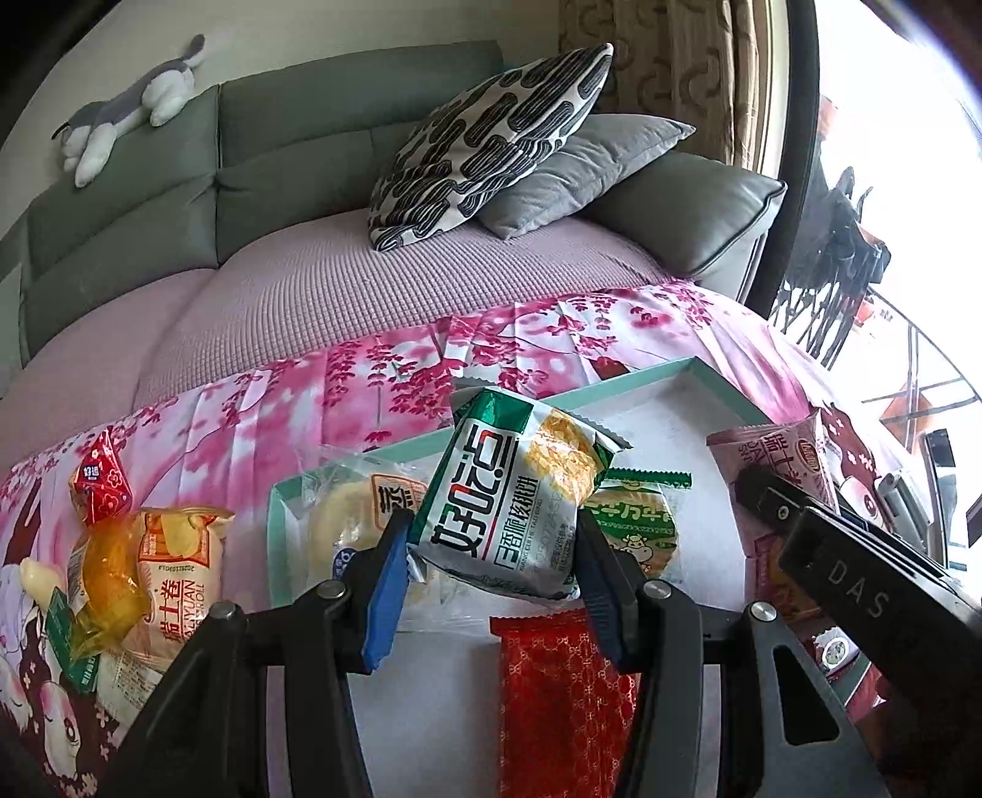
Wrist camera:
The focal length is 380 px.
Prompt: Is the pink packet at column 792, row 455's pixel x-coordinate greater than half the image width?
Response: yes

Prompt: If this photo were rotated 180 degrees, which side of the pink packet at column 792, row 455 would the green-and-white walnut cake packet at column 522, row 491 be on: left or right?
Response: right

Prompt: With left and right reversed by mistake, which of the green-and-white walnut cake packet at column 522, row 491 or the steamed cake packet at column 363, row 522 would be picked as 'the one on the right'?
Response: the steamed cake packet

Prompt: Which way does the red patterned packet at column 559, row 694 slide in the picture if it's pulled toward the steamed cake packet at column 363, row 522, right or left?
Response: left

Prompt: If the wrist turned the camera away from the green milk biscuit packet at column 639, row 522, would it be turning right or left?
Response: left

